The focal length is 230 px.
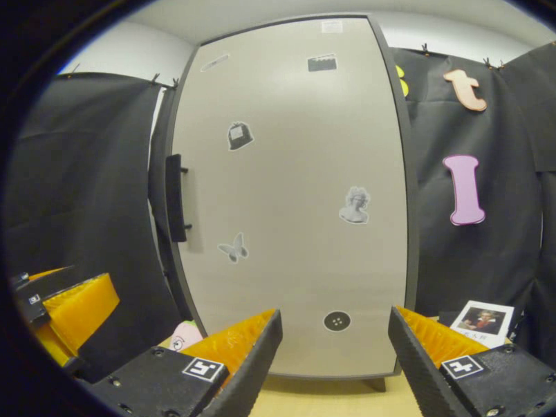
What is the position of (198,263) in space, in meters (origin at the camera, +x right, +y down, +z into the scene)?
(-0.146, 0.105, 0.367)

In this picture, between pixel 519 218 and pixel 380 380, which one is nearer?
pixel 380 380

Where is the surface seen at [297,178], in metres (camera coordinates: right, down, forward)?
(0.026, -0.047, 0.302)

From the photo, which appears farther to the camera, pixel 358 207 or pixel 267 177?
pixel 267 177

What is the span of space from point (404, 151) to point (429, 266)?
0.61 m

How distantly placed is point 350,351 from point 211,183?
393 mm

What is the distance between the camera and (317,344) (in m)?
0.31

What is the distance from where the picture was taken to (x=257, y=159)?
12.58 inches

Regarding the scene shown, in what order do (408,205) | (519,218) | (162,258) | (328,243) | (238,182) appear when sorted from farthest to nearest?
(162,258) → (519,218) → (238,182) → (328,243) → (408,205)

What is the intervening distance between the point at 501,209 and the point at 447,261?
32.7 centimetres

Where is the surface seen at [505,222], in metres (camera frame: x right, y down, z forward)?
(0.838, 0.035, 0.500)

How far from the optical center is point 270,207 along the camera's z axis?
0.32 meters

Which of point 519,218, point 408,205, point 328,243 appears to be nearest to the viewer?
point 408,205

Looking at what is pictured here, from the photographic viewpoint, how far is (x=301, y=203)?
30.2 cm

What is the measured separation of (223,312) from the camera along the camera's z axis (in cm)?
36.2

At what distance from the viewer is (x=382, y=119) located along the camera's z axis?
260mm

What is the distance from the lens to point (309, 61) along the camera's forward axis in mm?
289

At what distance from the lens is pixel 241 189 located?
330 millimetres

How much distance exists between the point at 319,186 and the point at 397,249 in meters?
0.14

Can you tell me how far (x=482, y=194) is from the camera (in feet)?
1.80

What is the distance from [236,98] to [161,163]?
834mm

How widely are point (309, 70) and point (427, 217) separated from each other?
64.9cm

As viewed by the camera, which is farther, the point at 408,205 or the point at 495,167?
the point at 495,167
